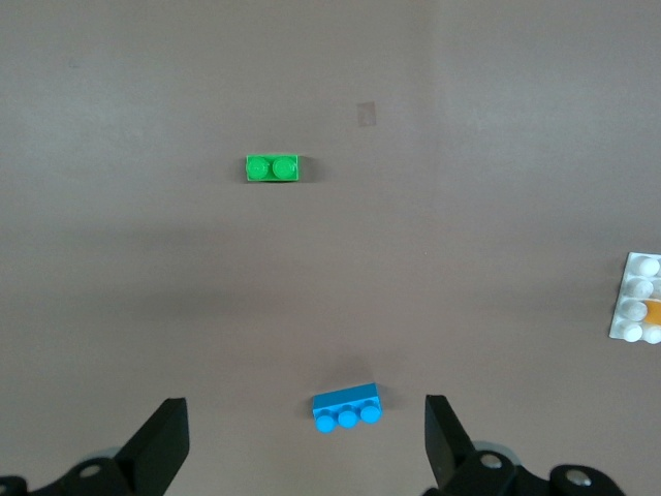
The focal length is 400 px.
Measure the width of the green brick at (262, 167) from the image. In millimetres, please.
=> I'd put it at 31 millimetres.
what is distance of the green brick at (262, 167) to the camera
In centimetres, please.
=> It's roughly 47.4 centimetres from the lens.
